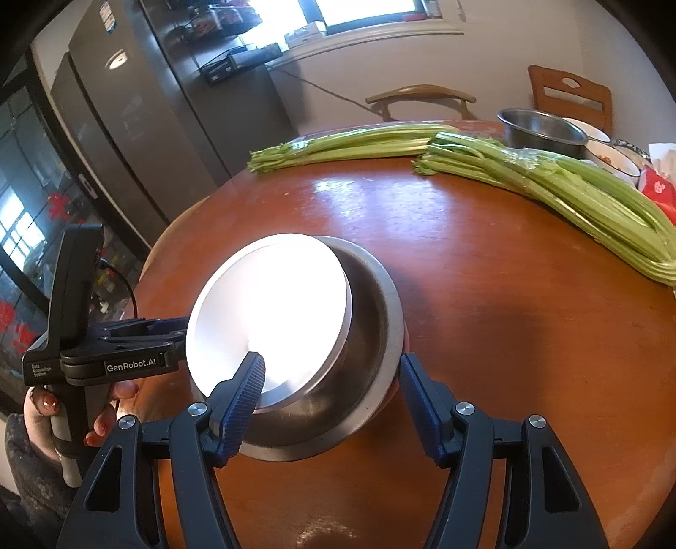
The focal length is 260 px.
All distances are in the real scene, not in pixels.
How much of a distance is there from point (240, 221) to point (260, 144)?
78.4cm

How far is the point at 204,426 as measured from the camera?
6.8 cm

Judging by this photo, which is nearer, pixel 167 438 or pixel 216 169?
pixel 167 438

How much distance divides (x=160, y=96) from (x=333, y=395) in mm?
934

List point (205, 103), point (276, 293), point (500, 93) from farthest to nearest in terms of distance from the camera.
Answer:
point (500, 93)
point (205, 103)
point (276, 293)

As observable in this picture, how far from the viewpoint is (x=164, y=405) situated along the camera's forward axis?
21.9cm

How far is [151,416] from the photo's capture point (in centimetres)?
21.3

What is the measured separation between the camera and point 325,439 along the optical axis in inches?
4.40

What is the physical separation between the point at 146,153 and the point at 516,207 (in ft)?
3.753

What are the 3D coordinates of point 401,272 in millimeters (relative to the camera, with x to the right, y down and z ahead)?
(63, -15, 239)

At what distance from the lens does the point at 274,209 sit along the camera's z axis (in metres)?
0.383

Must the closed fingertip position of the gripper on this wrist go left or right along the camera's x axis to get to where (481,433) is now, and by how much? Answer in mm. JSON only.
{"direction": "right", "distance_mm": 44}

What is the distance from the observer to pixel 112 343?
4.92 inches

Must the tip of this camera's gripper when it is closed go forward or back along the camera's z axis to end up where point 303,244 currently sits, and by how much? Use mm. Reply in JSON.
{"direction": "forward", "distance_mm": 25}

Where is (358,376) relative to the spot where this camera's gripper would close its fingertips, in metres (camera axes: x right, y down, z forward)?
(0.011, 0.009, 0.001)

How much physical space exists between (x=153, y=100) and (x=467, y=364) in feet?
3.333

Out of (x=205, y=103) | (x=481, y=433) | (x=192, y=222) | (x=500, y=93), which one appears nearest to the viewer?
(x=481, y=433)

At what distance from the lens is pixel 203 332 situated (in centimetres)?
15.7

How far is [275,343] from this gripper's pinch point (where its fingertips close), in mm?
42

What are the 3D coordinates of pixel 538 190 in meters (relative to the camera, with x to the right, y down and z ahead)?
(0.235, -0.113, 0.215)

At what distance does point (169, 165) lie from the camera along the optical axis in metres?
0.752

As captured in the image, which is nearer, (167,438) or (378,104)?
(167,438)

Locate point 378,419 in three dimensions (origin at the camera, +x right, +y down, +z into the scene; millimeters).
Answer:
(31, 92, 165)

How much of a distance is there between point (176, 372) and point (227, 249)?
189 mm

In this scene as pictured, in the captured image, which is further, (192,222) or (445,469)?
(192,222)

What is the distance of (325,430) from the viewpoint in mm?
117

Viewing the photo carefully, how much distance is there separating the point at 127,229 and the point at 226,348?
168.9 cm
